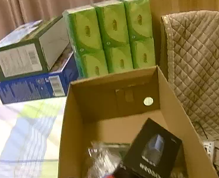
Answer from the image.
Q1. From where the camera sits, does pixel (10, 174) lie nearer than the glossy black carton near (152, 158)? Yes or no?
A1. No

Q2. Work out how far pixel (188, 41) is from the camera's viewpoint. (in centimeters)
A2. Close to 72 centimeters.

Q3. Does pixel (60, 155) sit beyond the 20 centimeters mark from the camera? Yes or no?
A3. Yes

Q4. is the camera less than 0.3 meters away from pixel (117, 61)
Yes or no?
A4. No

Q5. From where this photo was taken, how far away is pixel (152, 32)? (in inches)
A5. The camera is 29 inches from pixel (152, 32).

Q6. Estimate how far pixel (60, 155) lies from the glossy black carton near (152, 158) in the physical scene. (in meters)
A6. About 0.14 meters, straight-line.

